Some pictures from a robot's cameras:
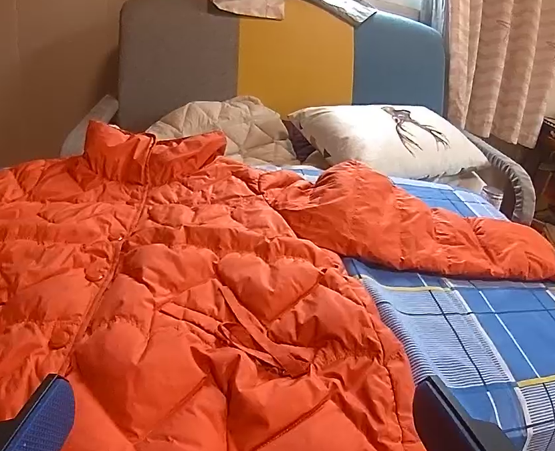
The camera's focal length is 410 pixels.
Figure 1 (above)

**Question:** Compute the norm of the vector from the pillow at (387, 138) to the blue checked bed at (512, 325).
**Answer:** 663 millimetres

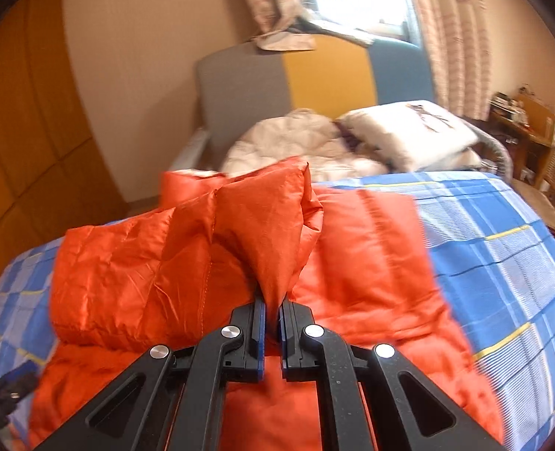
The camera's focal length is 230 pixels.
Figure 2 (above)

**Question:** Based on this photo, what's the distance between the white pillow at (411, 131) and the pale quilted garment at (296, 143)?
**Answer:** 380 millimetres

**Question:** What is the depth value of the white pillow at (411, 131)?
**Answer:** 562 millimetres

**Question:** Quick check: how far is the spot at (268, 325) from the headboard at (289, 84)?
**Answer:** 929 millimetres

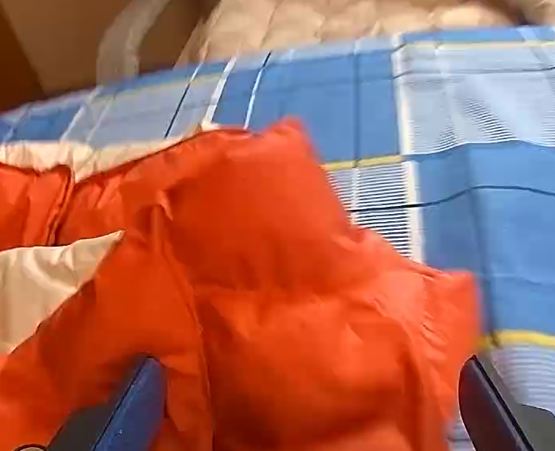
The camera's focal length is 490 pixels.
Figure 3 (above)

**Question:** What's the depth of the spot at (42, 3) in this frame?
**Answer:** 1453 millimetres

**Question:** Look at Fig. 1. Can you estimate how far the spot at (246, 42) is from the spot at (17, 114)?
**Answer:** 995 millimetres

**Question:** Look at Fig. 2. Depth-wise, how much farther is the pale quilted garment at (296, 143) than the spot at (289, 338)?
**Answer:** 663 millimetres

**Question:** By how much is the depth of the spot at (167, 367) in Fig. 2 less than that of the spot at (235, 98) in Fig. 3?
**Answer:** 391 millimetres

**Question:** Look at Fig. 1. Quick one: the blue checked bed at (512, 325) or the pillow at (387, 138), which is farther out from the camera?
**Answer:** the pillow

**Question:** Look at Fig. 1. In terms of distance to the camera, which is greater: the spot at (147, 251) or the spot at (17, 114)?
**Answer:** the spot at (17, 114)

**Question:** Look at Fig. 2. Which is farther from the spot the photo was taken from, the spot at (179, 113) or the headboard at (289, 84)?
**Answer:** the spot at (179, 113)

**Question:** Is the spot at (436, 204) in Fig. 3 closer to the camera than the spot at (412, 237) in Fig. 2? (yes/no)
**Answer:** no

